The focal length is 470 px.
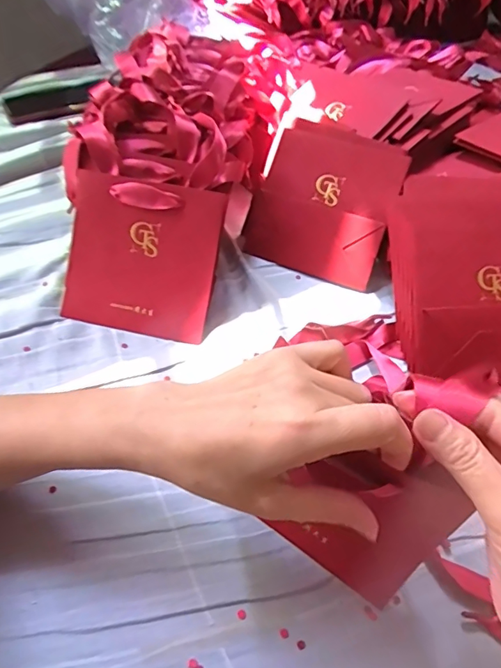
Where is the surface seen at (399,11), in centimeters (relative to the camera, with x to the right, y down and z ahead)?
(27.1, -58.9, 86.1)

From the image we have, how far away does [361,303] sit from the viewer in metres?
0.480

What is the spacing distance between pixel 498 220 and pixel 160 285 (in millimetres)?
311

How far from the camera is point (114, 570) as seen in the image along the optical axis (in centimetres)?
31.7

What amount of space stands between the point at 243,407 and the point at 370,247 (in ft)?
1.025

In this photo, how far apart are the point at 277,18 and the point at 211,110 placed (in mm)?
524

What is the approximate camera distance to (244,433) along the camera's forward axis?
210mm

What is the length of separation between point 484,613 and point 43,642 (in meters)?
0.281

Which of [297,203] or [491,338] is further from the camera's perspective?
[297,203]

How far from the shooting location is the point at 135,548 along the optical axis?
0.327 meters

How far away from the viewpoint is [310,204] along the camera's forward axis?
1.648ft

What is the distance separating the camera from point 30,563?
0.318 m

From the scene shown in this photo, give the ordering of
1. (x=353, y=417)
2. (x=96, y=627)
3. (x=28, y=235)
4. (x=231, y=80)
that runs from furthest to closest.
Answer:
(x=28, y=235) → (x=231, y=80) → (x=96, y=627) → (x=353, y=417)

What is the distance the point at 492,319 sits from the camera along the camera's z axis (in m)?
0.398

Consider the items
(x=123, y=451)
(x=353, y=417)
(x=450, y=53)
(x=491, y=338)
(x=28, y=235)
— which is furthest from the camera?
(x=450, y=53)

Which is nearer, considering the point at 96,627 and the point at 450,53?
the point at 96,627

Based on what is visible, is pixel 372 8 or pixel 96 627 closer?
pixel 96 627

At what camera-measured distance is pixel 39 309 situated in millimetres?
450

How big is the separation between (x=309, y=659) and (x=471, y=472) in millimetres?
174

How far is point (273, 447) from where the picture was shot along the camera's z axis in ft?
0.668

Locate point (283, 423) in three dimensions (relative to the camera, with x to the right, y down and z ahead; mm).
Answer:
(14, 38, 203)

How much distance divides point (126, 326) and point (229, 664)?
283mm

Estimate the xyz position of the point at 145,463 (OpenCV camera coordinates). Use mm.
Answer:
(-51, 63, 231)
